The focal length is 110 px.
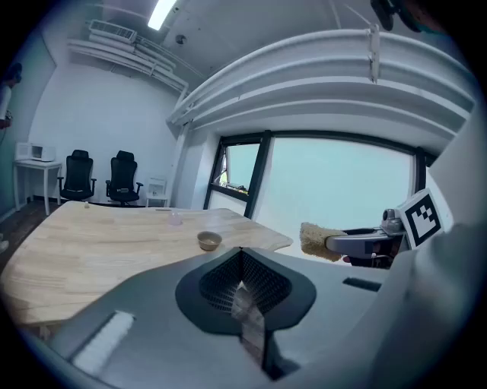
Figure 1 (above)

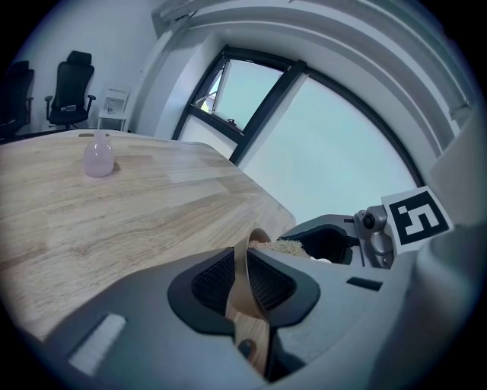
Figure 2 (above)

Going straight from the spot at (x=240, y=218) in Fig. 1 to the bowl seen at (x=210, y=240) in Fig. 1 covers 0.53 meters.
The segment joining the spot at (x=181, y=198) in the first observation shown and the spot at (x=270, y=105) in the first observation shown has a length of 2.10 meters.
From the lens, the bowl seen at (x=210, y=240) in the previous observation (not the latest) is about 0.54 meters away.
